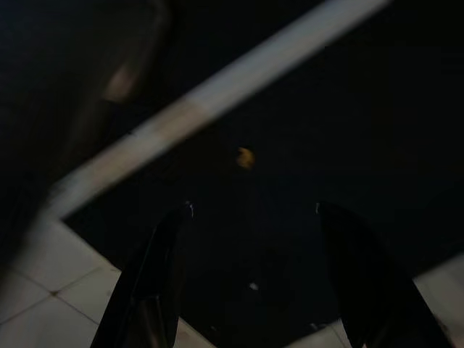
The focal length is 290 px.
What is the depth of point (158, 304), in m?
0.069
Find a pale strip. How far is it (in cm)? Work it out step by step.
Position in the image: (210, 109)
Endpoints: (196, 87), (217, 117)
Apparent size = sqrt((217 - 196)**2 + (117 - 87)**2) = 37 px
Actual size ~ 5.2 cm
Depth = focal length * actual size / apparent size = 290 * 5.2 / 37 = 40.8 cm
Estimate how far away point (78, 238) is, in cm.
46.0
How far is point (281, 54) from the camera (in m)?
0.412
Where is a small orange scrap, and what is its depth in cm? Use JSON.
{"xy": [246, 156], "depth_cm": 45.2}
